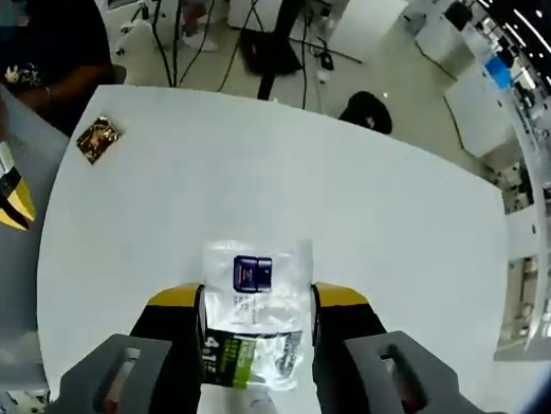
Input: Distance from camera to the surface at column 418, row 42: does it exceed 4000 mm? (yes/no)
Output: No
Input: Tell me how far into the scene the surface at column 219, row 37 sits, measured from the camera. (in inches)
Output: 48.1 in
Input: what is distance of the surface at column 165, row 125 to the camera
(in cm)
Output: 26.3 cm
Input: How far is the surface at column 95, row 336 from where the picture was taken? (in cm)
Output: 17.7 cm
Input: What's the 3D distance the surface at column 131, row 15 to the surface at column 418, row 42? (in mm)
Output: 3586 mm
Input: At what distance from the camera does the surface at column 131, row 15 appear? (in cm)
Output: 108.6 cm
